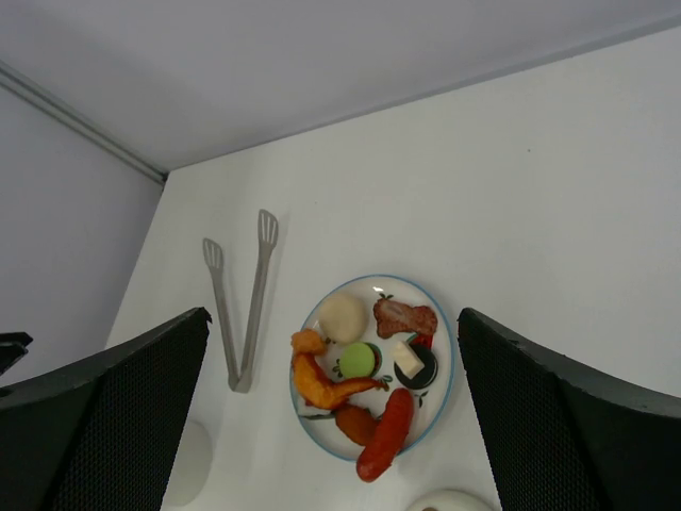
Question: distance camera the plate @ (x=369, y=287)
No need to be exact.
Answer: It's about 508 mm away.

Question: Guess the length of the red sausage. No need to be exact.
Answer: My estimate is 91 mm.

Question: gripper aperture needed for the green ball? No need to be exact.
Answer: Best guess: 40 mm.

